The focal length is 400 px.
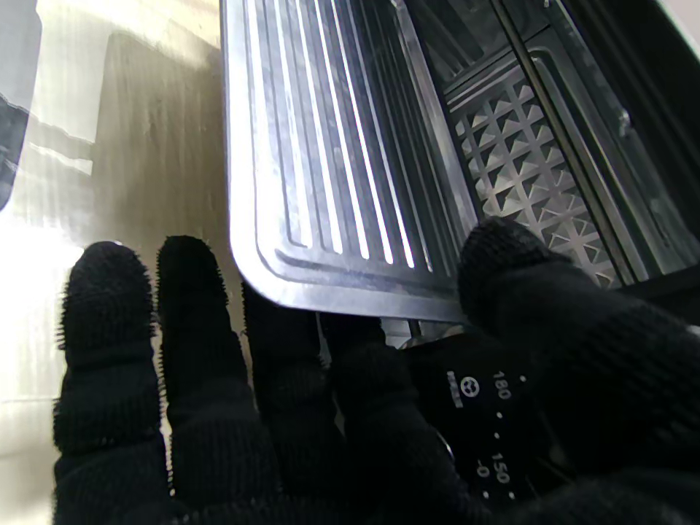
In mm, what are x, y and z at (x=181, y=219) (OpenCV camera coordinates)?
(-83, -21, 197)

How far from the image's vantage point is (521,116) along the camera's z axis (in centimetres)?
31.2

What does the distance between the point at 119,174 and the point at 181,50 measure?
0.11 meters

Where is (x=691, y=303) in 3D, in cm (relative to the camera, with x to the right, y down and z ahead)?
(8.2, 1.0, 9.4)

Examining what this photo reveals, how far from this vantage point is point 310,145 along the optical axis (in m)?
0.12

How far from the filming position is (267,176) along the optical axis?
10.5 centimetres

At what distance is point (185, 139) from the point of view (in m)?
0.22

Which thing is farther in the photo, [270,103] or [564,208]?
[564,208]

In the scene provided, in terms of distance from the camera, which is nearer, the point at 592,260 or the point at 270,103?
the point at 270,103

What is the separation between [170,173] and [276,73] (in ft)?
0.34

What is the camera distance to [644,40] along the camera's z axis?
0.11 metres

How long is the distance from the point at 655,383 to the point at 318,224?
83mm

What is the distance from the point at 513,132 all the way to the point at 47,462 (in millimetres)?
339

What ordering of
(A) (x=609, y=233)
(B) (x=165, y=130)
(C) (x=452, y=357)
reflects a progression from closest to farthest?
(C) (x=452, y=357) < (B) (x=165, y=130) < (A) (x=609, y=233)

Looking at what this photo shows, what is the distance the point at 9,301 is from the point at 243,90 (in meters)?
0.11

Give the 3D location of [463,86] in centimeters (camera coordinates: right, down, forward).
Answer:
(9.9, -15.4, 34.7)

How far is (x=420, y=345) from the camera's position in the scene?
0.15 m

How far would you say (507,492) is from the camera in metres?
0.11

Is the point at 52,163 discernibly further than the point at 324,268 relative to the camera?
Yes

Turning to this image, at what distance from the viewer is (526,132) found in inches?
12.12

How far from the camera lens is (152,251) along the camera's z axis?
0.18 meters

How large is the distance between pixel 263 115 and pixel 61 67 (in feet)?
0.44

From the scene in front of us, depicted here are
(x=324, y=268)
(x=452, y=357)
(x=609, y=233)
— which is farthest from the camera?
(x=609, y=233)
